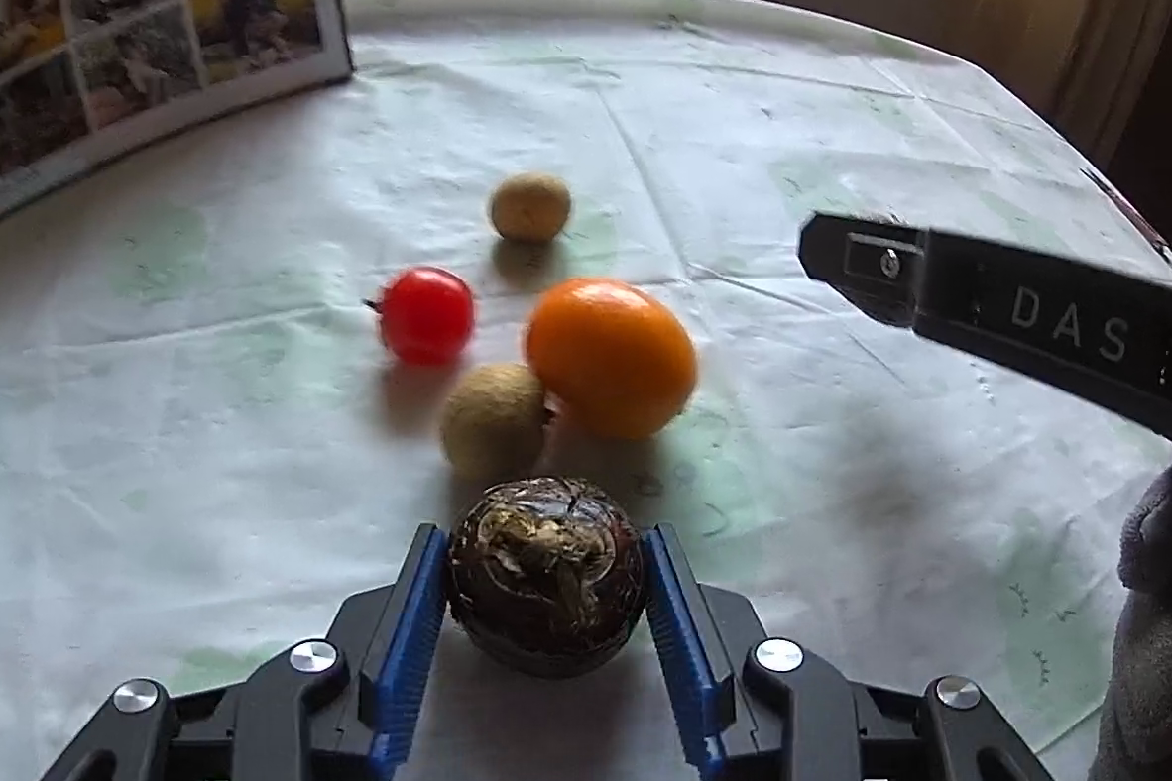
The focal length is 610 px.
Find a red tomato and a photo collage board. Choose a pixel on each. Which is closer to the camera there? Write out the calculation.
Red tomato: pixel (428, 310), depth: about 15.9 cm
Photo collage board: pixel (180, 6), depth: about 22.7 cm
Compare the depths: 15.9 < 22.7
Answer: red tomato
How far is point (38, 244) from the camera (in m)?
0.207
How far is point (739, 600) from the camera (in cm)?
9.3
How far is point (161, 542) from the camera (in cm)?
13.0
